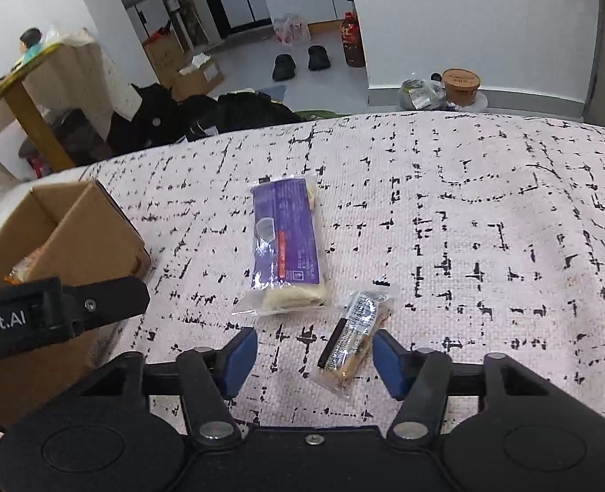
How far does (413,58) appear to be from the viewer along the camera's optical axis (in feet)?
3.357

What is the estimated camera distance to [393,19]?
36.34 inches

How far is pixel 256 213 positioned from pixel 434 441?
199 millimetres

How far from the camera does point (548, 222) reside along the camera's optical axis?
169 millimetres

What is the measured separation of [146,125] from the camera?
1.237 meters

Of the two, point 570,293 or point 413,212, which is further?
point 413,212

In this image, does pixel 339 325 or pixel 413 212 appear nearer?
pixel 339 325

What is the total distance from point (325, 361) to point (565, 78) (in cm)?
138.2

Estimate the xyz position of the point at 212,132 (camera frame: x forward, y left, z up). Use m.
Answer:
(0.923, 0.269, 0.339)

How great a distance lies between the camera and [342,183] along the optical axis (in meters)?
0.266

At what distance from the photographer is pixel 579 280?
140 millimetres

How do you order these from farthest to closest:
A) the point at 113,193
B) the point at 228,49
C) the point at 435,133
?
the point at 228,49, the point at 113,193, the point at 435,133

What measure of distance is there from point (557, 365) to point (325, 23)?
246.8 cm

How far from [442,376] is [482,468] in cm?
3.7

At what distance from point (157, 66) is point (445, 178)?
1.860m

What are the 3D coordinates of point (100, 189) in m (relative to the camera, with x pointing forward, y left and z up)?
(0.220, 0.157, 0.045)

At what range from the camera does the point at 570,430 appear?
0.041 metres

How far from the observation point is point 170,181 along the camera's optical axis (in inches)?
13.84

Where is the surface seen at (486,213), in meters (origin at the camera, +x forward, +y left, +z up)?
(0.206, -0.128, 0.024)

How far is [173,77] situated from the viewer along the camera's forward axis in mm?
1627

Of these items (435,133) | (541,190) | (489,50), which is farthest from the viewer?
(489,50)

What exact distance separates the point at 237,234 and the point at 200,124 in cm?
82.4

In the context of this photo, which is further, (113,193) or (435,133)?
(113,193)
